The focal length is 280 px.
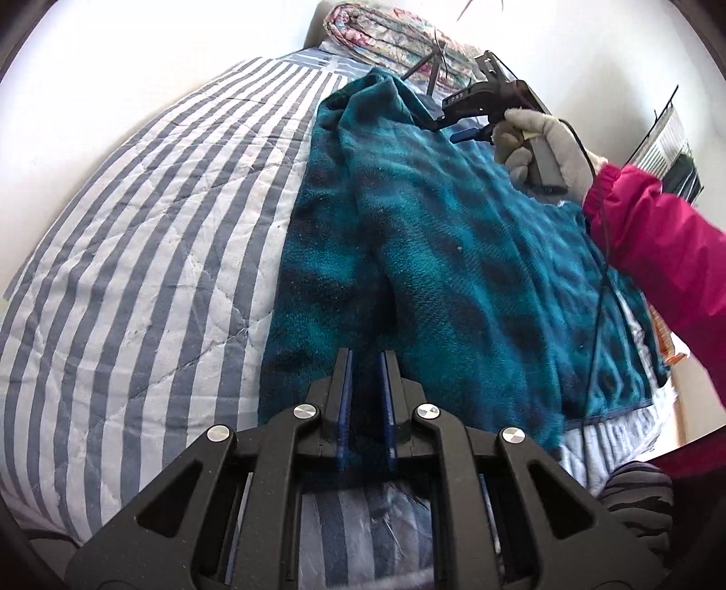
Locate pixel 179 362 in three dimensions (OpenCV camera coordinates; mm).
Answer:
(-87, 35, 109)

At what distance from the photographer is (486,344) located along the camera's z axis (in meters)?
0.145

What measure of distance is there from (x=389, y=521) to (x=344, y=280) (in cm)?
13.0

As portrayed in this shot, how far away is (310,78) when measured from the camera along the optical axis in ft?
1.376

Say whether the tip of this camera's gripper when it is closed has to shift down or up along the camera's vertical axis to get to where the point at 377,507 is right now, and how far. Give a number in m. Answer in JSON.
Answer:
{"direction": "down", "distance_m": 0.065}

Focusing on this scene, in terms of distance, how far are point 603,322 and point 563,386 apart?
7.37 inches

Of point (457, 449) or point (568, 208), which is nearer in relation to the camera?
point (457, 449)

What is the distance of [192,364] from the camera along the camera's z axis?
0.112m

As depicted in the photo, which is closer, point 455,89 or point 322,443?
point 322,443

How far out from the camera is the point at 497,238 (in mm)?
217

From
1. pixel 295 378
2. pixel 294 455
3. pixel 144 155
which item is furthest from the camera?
pixel 144 155

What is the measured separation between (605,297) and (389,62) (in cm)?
118.8

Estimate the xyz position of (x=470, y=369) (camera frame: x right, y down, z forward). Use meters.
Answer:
(0.054, 0.040, 0.131)

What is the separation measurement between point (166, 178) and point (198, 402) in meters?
0.168

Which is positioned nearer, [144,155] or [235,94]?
[144,155]

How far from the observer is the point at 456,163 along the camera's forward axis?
0.274m

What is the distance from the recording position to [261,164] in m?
0.207

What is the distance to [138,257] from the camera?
127 millimetres

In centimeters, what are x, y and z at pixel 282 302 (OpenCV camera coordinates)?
(-4.3, 0.7, 14.4)

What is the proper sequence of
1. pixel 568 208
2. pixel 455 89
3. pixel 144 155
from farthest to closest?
pixel 455 89, pixel 568 208, pixel 144 155

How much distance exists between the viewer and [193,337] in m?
0.119

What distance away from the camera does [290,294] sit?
0.484 ft

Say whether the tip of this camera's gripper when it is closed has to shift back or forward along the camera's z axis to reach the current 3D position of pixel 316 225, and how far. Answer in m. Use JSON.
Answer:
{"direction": "forward", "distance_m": 0.051}

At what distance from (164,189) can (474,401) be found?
241mm

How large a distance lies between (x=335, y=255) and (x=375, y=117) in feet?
0.650

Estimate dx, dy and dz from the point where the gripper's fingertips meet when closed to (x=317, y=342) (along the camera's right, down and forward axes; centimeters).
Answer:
(-2.2, -0.9, 0.5)

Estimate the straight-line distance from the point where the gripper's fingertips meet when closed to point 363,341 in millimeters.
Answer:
14
